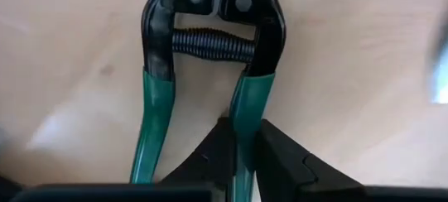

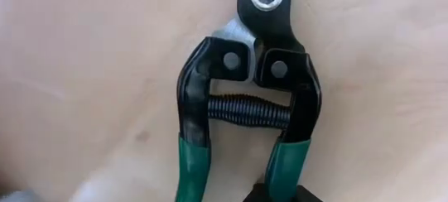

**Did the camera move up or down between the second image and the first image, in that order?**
down

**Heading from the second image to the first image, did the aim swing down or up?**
down

